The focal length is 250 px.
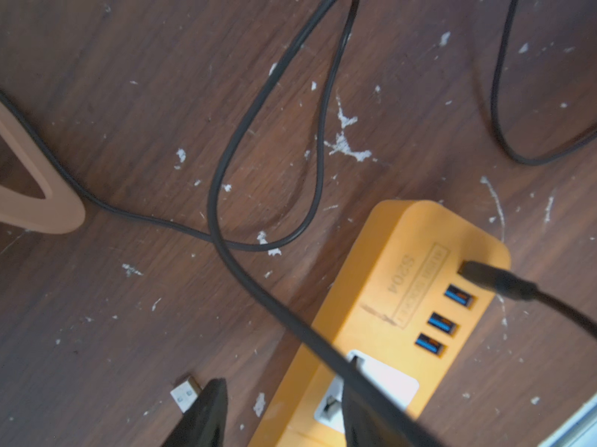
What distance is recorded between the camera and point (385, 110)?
0.444ft

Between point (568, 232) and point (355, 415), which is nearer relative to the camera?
point (355, 415)

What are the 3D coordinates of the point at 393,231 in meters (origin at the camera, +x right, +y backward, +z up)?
(0.039, -0.107, -0.004)

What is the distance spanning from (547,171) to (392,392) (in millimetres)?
140

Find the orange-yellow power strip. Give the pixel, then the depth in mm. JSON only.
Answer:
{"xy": [388, 270], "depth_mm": 107}

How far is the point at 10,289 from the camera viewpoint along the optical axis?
116mm

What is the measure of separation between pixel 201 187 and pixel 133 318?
73 mm

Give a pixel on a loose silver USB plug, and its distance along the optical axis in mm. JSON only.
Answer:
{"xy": [186, 395], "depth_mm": 125}

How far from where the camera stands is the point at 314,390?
0.105 metres

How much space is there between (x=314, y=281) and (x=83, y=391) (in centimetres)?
13.4

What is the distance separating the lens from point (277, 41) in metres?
0.128

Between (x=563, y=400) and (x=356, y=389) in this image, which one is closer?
(x=356, y=389)

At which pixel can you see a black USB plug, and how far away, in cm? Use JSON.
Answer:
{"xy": [486, 278], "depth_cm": 9.7}

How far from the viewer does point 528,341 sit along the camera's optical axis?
0.152 m

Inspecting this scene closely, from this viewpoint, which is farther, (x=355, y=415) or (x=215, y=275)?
(x=215, y=275)

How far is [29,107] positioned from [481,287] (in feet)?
0.704

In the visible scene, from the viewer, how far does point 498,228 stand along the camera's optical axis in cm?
14.5

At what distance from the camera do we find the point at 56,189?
0.107 m

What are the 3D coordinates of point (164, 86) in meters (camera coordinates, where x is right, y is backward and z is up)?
(-0.067, -0.122, 0.064)

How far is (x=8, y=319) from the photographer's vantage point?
0.381 ft
